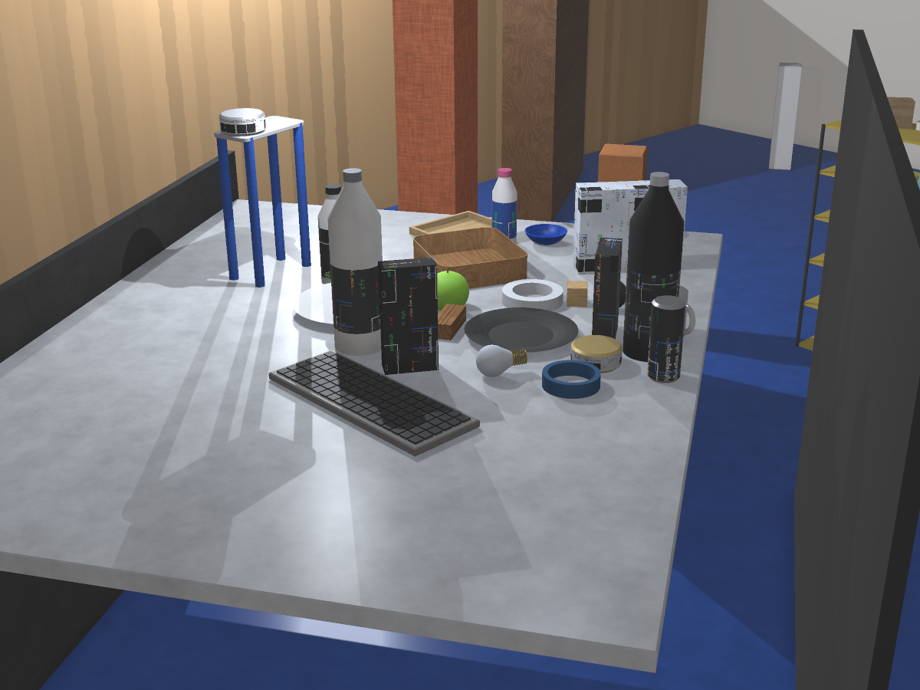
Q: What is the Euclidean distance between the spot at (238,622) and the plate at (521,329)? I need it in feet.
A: 2.8 feet.
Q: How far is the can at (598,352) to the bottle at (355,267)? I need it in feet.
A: 1.4 feet.
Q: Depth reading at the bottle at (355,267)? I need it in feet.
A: 6.4 feet.
